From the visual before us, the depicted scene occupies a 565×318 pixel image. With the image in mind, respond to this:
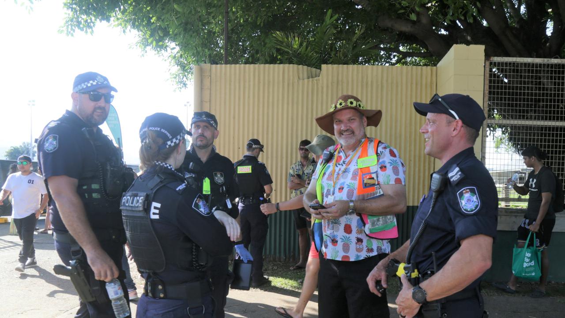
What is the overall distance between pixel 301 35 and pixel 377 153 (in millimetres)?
7271

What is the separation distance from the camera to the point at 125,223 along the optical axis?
2576 millimetres

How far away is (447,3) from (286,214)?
16.6ft

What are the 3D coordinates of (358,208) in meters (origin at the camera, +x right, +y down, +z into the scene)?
(0.53, 0.34, 2.99)

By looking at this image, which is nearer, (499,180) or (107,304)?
(107,304)

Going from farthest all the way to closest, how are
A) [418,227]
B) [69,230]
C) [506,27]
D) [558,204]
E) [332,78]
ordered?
[506,27] → [332,78] → [558,204] → [69,230] → [418,227]

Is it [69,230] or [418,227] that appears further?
[69,230]

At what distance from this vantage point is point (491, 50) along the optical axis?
31.6 ft

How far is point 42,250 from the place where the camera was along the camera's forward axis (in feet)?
31.5

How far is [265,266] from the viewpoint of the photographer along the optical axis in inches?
300

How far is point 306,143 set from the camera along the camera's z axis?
747 centimetres

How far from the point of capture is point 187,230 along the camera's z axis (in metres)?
2.40

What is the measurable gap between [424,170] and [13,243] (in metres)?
9.89

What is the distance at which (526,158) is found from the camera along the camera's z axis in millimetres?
6258

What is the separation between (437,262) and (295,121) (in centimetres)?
585

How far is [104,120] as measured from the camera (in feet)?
11.3

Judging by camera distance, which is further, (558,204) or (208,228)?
(558,204)

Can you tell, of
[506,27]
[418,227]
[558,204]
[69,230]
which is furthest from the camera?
[506,27]

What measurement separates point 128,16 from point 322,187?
896cm

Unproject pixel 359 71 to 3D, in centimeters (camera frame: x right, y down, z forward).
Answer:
(137, -154, 762)

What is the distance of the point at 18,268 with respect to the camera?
7438mm

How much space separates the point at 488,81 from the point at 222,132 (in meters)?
4.45

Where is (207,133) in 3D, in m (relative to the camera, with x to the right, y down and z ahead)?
(-0.71, -0.24, 4.08)
